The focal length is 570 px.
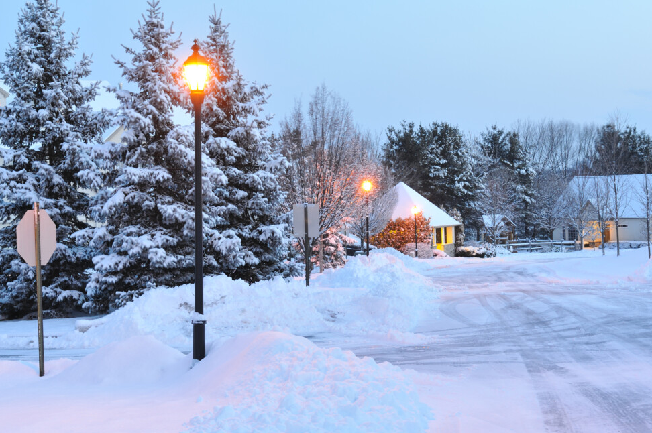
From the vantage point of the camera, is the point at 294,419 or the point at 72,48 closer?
the point at 294,419

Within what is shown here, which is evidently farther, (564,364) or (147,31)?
(147,31)

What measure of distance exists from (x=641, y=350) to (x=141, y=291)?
12892mm

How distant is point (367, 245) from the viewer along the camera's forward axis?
2814cm

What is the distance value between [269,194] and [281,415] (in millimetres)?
14986

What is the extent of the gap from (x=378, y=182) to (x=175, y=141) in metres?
20.3

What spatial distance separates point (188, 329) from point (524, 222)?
49815 millimetres

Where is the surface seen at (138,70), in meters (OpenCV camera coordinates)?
(-5.77, -4.52, 17.50)

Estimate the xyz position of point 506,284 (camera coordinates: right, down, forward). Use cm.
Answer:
(726, 274, 2276)

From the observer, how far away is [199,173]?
29.7ft

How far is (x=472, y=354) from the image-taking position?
1046 cm

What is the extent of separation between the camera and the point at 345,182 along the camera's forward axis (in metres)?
25.2

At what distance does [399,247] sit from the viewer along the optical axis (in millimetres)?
40175

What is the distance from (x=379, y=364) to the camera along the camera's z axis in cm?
819

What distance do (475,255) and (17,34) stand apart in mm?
34125

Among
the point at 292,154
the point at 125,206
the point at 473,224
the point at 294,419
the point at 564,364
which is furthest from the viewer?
the point at 473,224

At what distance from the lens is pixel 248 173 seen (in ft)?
65.7

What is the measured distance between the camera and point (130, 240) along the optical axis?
54.5ft

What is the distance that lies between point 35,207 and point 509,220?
4989cm

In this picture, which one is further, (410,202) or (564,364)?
(410,202)

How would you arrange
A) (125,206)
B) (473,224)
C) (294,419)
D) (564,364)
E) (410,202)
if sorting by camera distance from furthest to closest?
(473,224) → (410,202) → (125,206) → (564,364) → (294,419)

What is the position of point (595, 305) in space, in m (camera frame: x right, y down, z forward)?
(7.60, 2.52, 15.87)

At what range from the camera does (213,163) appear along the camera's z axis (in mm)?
18301
